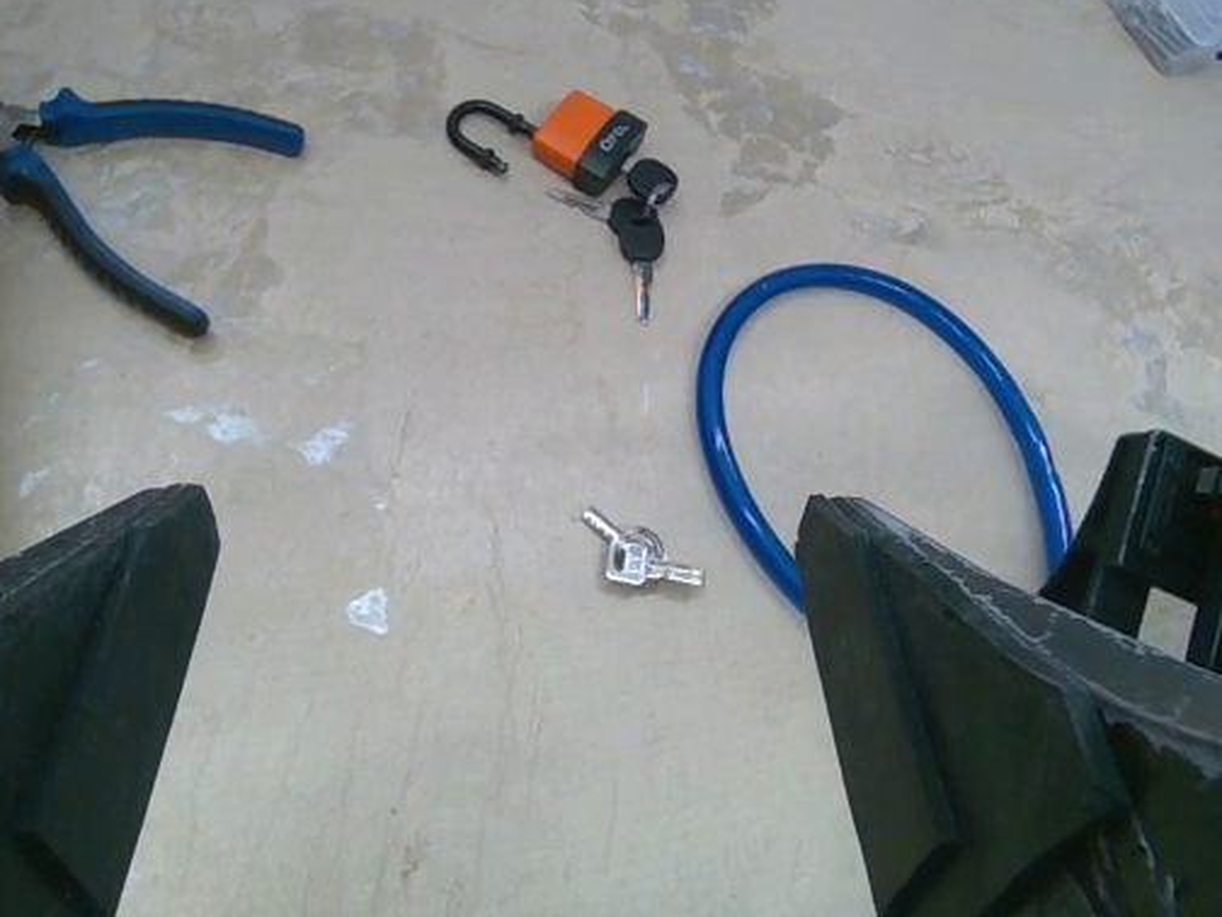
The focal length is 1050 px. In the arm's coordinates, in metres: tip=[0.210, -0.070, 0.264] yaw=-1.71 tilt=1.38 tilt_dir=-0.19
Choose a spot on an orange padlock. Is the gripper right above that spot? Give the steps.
Orange padlock: at (583, 141)
Where the gripper would land: (364, 780)
Offset right in the image ~ 0.075 m
Offset up in the image ~ 0.283 m
Image right, in the arm's axes = (cos(yaw), sin(yaw)) = (cos(-1.71), sin(-1.71)) = (-0.139, -0.990)
Image up, in the arm's axes = (-sin(yaw), cos(yaw)) = (0.990, -0.139)
Move = offset right * image right + offset up * image up = 0.075 * (-0.139, -0.990) + 0.283 * (0.990, -0.139) = (0.270, -0.114) m
Goal = tip + move = (0.210, -0.070) + (0.270, -0.114) = (0.480, -0.184) m
Distance to move = sqrt(0.270**2 + (-0.114)**2) = 0.293 m
Lined up (within 0.02 m)? 0.293 >= 0.02, so no
